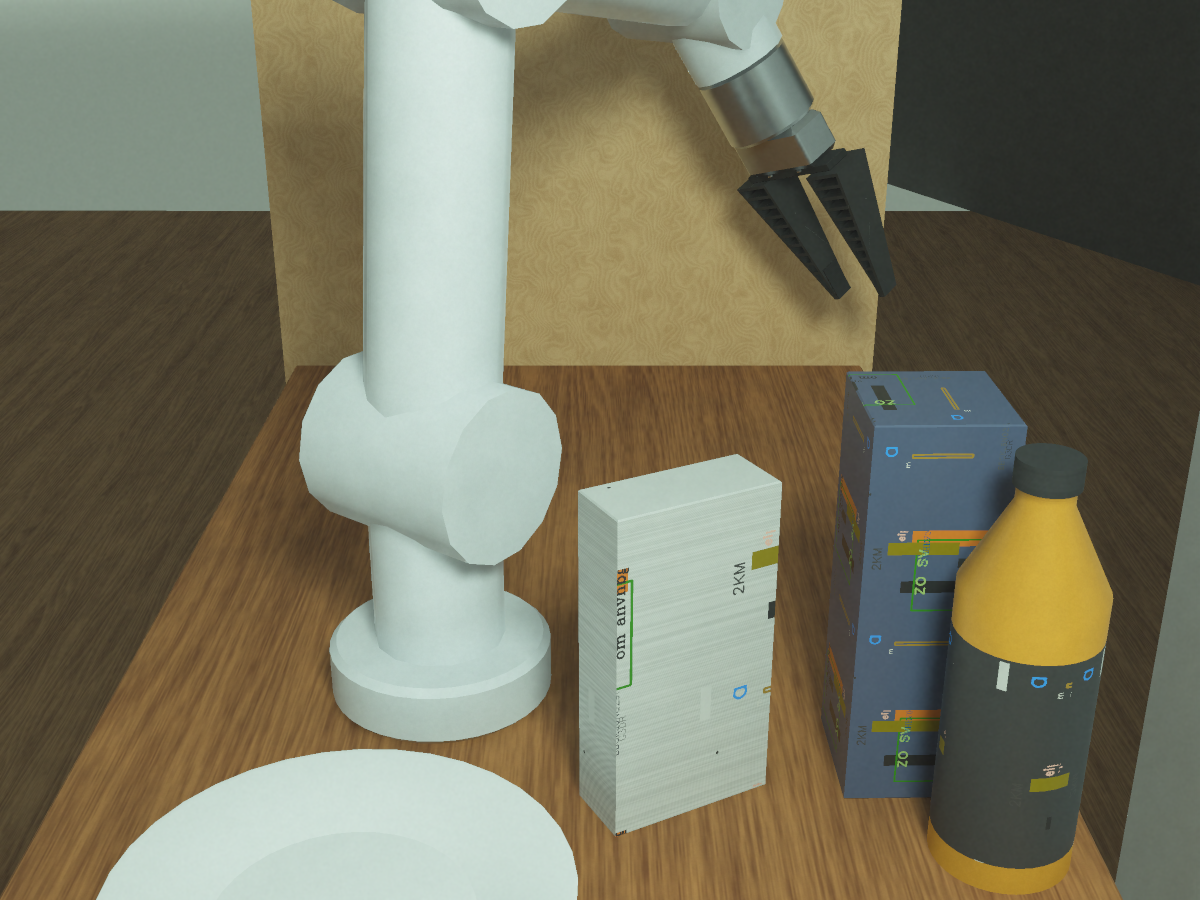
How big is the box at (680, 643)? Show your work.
True size ≈ 17.7 cm
Opposite edges: (680, 467), (680, 813)
Size in pixels = 813 - 467 = 346 px
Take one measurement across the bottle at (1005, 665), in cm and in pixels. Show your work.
True size ≈ 6.6 cm
Opposite edges: (947, 659), (1100, 677)
Size in pixels = √((1100 - 947)² + (677 - 659)²) = 154 px
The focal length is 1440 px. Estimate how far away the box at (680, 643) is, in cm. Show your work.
Distance = focal length × true size / size in pixels = 1440 × 17.7 / 346 = 73.7 cm
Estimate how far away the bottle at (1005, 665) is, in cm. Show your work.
Distance = focal length × true size / size in pixels = 1440 × 6.6 / 154 = 61.7 cm
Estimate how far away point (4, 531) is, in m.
2.789
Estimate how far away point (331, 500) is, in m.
0.769
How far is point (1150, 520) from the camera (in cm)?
283.8
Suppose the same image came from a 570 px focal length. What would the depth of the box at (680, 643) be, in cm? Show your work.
Distance = focal length × true size / size in pixels = 570 × 17.7 / 346 = 29.2 cm
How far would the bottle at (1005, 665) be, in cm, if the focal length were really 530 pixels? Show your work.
Distance = focal length × true size / size in pixels = 530 × 6.6 / 154 = 22.7 cm
